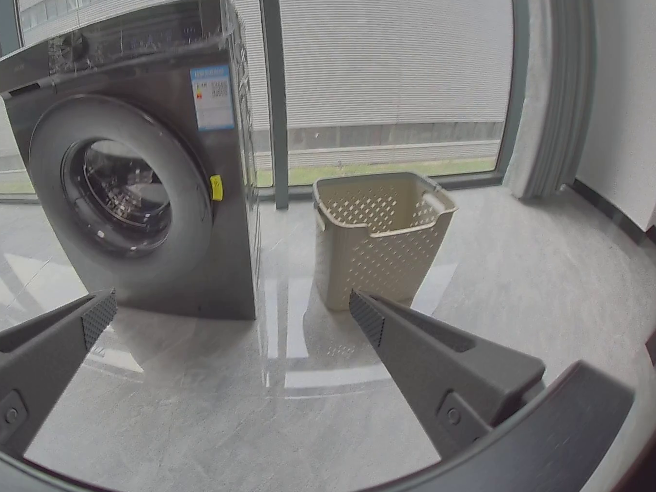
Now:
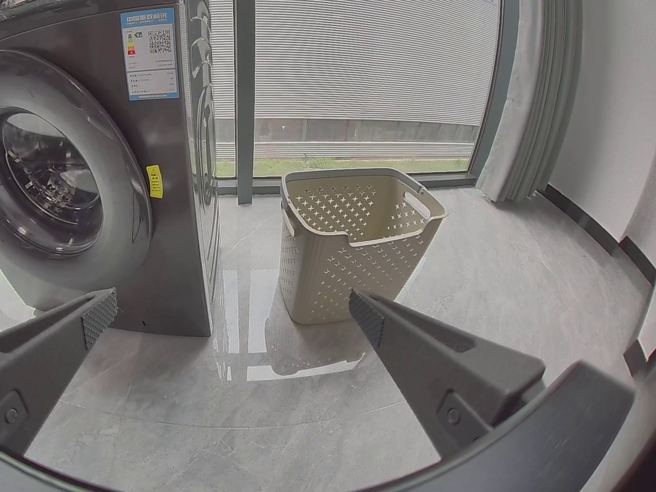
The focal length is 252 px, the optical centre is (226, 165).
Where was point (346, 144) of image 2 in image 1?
[373, 149]
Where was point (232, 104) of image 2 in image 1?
[266, 116]
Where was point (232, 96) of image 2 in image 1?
[266, 108]
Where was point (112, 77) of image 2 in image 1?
[184, 115]
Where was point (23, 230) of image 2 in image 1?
[101, 234]
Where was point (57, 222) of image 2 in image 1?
[131, 226]
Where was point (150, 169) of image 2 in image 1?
[213, 181]
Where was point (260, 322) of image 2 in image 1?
[298, 309]
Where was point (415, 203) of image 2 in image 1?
[432, 201]
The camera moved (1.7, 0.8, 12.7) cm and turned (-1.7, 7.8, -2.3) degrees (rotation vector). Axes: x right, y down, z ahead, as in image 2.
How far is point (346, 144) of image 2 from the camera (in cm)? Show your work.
Same point in image 1: (373, 149)
Lens distortion: too large to triangulate
Depth ≈ 113.7 cm
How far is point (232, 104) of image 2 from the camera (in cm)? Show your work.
Same point in image 1: (266, 116)
Lens distortion: small
Corrected for the turn = (266, 116) rotated by (1.7, -7.8, 2.3) degrees = (234, 110)
Parallax in y = 110 - 104 = 6 px, too small to triangulate
Depth ≈ 100.2 cm
